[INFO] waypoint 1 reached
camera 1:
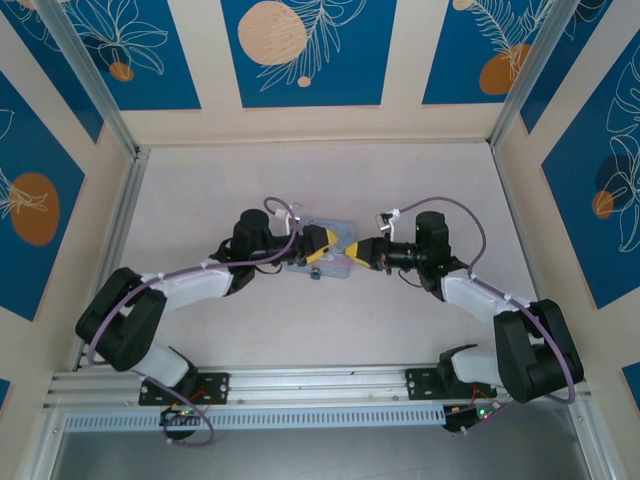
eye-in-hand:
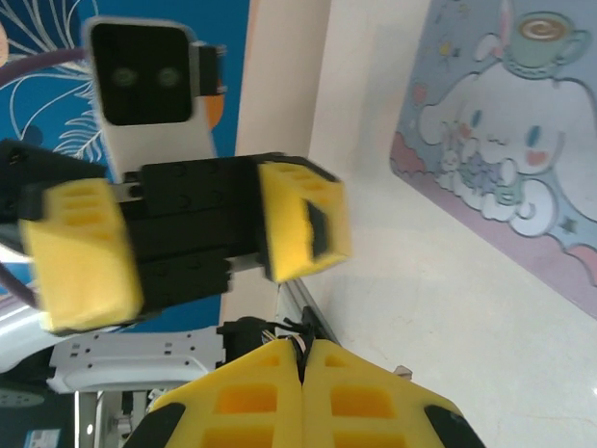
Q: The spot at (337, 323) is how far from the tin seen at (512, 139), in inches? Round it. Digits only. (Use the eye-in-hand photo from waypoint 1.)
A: 16
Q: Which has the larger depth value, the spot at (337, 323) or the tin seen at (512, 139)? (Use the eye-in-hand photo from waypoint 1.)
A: spot at (337, 323)
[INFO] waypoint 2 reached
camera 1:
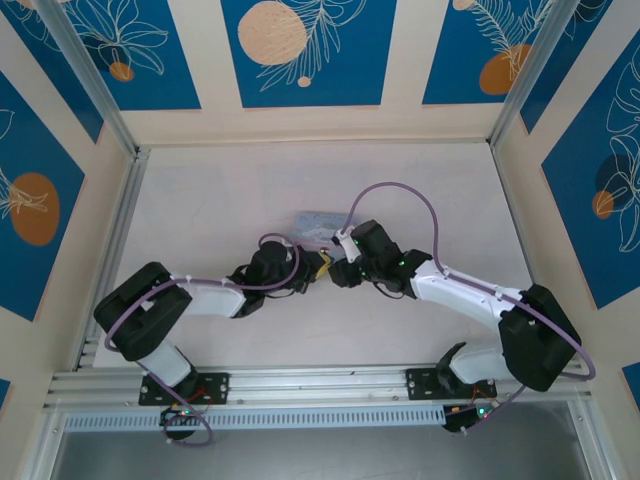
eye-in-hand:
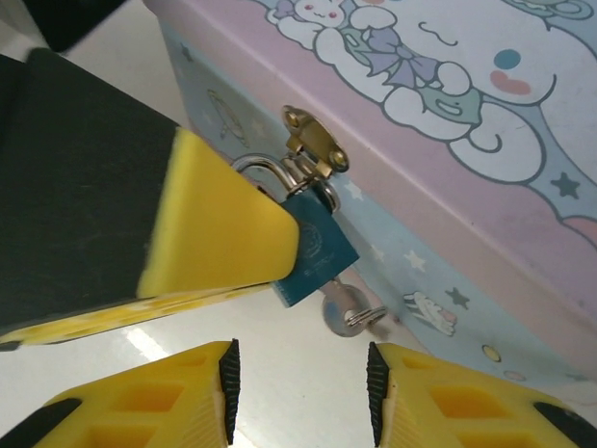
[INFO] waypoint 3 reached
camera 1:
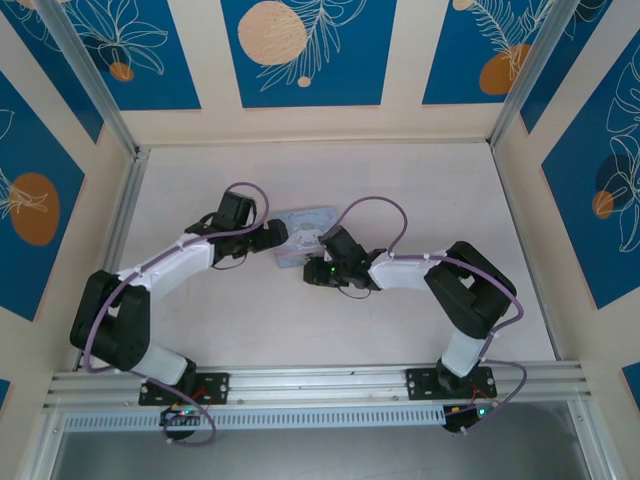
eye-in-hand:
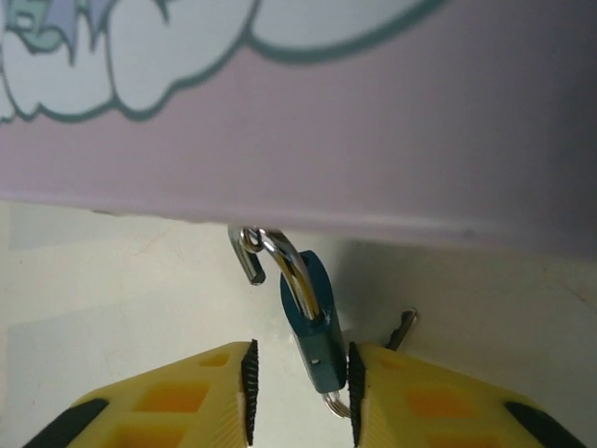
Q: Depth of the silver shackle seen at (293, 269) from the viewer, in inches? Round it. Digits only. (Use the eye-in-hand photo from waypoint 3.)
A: 3
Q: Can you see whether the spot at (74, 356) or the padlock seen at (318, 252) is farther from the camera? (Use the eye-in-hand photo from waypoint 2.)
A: spot at (74, 356)
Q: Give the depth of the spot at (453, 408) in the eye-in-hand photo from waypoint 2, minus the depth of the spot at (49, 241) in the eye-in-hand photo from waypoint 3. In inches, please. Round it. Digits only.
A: -5
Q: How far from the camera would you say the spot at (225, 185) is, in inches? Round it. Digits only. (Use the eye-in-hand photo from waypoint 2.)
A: 3
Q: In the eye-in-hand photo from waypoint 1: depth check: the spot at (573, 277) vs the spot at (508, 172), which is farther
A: spot at (508, 172)
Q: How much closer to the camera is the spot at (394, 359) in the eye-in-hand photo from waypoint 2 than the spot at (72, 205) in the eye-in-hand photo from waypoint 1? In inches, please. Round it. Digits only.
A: 2
